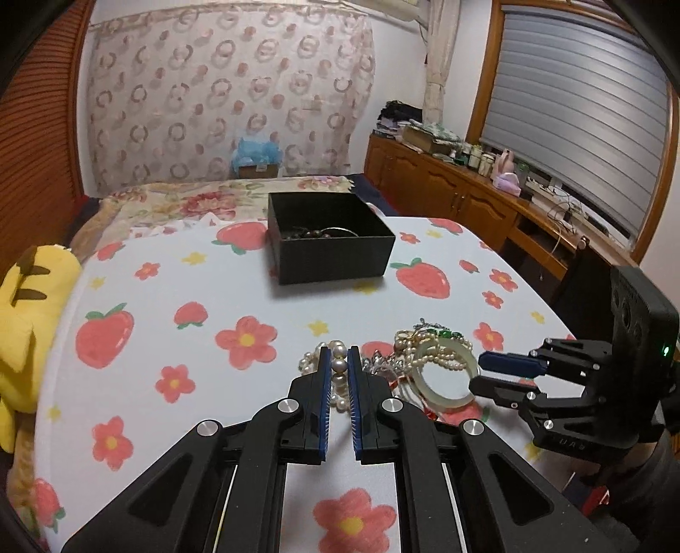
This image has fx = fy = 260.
Measured in 3D, the distance from the point at x=465, y=112 to the point at x=267, y=243 is 6.9 ft.
The point at x=333, y=154 has a depth from the camera of 6.6 ft.
In camera coordinates, the point at x=297, y=85 has a depth of 5.0 ft.
Between the point at x=299, y=99 and the point at x=458, y=103, the distance is 4.2 ft.
In camera coordinates, the point at x=465, y=112 has a depth of 5.0 ft.
In this image, the depth of the point at x=458, y=103 is roughly 5.1 ft.
